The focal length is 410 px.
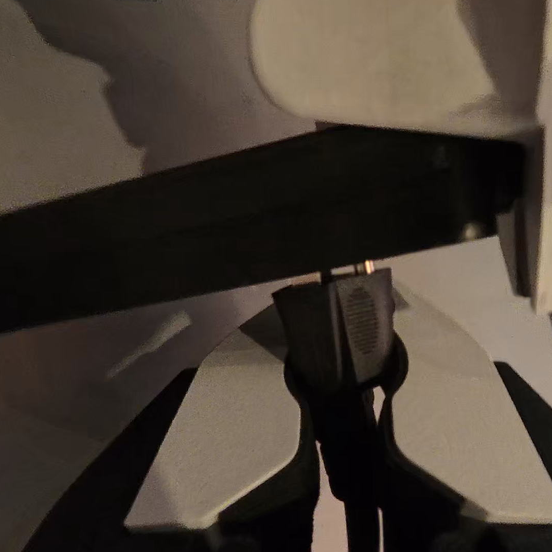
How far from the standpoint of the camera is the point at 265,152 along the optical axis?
7.6 cm

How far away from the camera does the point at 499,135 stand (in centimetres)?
6.2

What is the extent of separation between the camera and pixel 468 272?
252 millimetres

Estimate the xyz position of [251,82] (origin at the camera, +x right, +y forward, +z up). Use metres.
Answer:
(-0.008, 0.197, 0.083)

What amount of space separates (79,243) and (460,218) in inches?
2.86

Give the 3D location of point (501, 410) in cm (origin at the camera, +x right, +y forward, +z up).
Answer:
(4.5, 7.4, -2.7)

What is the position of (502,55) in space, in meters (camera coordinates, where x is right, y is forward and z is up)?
(0.034, 0.059, 0.032)

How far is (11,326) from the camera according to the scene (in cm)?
10.1

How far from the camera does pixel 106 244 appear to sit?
0.089 meters

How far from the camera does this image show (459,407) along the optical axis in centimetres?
7.6

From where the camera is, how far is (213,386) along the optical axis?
0.092 meters

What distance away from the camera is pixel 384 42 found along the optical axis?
0.066 meters

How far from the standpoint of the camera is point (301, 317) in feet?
0.277
